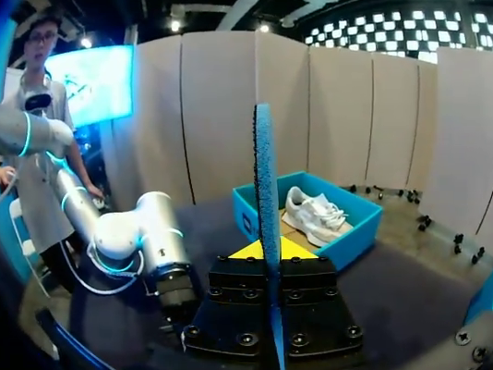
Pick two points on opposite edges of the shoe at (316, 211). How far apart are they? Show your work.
Real size: about 12.6 cm
Edge pixels: (301, 231), (326, 200)
Size in the image = sqrt((326 - 301)^2 + (231 - 200)^2) = 40 px
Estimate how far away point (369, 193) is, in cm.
246.6
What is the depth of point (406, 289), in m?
0.340
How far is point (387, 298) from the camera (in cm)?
33.3
